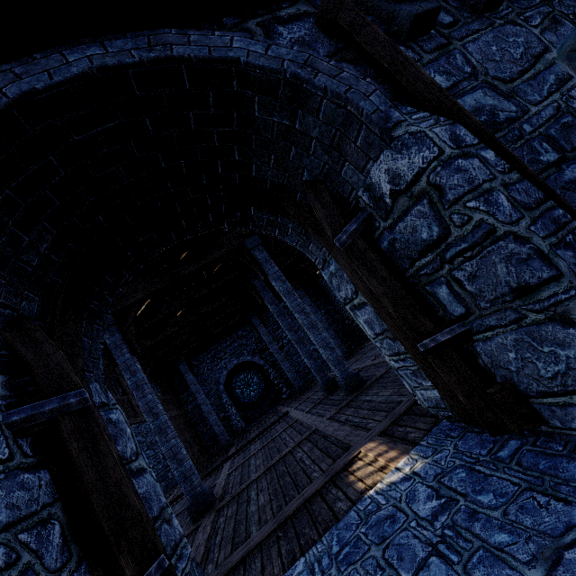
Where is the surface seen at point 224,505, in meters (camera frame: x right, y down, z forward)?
(-1.34, 4.60, 6.10)

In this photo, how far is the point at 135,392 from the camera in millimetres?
7176

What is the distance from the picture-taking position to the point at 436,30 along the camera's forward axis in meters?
2.51

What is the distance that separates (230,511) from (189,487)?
66.6 inches

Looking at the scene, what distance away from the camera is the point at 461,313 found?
2.17 m

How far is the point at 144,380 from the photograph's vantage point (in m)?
7.35

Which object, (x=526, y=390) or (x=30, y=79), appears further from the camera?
(x=526, y=390)

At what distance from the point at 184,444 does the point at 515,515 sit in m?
14.5

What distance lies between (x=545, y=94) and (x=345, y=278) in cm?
231

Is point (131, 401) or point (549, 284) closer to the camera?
point (549, 284)

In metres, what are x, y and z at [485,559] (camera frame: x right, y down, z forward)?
(1.11, 1.53, 1.62)

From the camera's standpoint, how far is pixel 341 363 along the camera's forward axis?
8047 mm

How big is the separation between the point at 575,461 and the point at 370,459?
2.33m

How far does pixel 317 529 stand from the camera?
3.08m

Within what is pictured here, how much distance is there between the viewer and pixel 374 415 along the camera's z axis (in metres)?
5.10

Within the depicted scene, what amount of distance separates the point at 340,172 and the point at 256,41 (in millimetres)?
1085

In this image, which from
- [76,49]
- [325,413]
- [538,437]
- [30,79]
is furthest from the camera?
[325,413]

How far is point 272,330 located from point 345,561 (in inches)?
685

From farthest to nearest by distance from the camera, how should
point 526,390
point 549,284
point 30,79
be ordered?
1. point 526,390
2. point 30,79
3. point 549,284

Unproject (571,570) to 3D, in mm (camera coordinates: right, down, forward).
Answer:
(1311, 1303, 1330)

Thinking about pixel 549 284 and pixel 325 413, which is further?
pixel 325 413

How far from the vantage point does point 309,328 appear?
830 centimetres

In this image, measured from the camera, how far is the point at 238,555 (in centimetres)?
360
